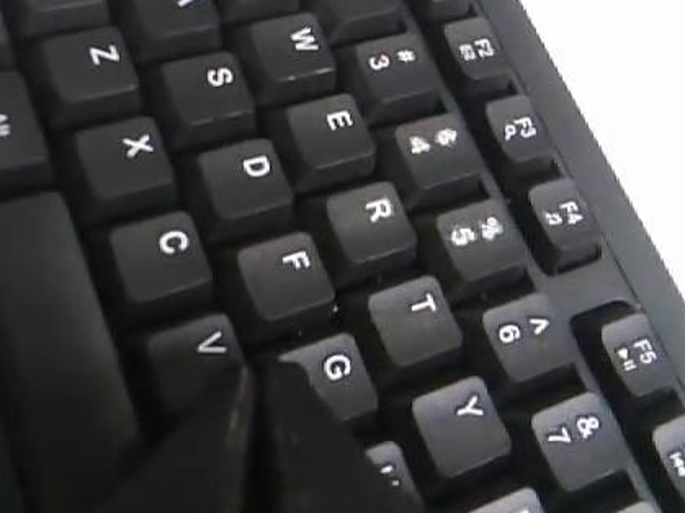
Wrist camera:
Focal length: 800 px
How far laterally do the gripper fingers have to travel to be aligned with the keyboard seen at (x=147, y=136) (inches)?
left 0.7
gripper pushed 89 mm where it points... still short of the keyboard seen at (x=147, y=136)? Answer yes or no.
No.
